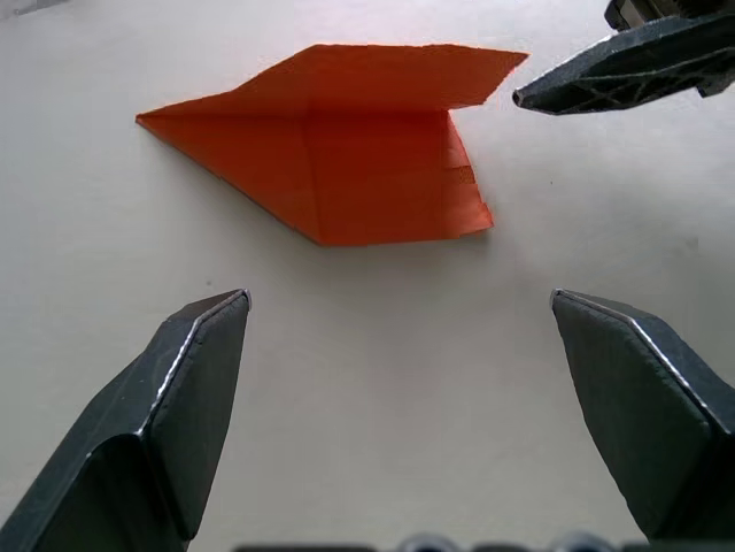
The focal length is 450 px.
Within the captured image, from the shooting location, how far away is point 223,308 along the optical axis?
8.5cm

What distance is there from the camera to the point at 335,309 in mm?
166

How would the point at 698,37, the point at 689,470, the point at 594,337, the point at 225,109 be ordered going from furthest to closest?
the point at 225,109
the point at 698,37
the point at 594,337
the point at 689,470

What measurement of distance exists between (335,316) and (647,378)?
11.1 cm

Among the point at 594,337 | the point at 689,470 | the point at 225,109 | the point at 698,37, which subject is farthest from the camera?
the point at 225,109

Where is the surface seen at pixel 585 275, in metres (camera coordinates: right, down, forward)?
(0.093, 0.000, 0.193)

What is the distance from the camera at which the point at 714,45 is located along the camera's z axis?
13.5cm

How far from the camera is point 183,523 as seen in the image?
65 mm

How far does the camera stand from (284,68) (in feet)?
0.512

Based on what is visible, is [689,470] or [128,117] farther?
[128,117]

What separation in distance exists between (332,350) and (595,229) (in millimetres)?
133

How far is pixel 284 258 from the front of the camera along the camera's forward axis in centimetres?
17.2

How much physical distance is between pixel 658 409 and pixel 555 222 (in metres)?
0.150

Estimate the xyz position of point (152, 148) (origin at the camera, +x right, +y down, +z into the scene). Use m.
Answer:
(-0.089, -0.052, 0.185)

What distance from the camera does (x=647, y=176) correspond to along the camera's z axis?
0.221 meters

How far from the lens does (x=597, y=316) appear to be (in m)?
0.083

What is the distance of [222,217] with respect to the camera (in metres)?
0.175

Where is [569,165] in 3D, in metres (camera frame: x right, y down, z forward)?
(0.097, -0.053, 0.217)

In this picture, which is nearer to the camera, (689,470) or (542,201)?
(689,470)

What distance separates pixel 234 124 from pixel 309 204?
0.162 feet

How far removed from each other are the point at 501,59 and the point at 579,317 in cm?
11.6

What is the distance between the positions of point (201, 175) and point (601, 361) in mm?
159
